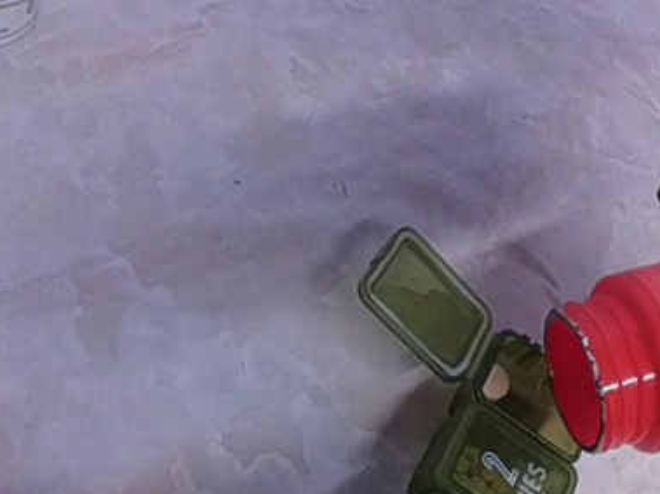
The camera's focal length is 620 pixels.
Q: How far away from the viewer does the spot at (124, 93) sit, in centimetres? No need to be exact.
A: Roughly 20 cm
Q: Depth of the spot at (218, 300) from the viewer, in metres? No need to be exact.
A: Roughly 0.17 m
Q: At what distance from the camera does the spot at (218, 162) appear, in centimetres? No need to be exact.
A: Roughly 20 cm
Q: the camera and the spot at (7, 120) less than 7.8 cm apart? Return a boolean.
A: False
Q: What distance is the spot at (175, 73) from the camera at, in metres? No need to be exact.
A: Roughly 0.21 m
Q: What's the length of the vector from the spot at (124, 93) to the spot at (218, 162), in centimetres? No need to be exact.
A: Roughly 4 cm
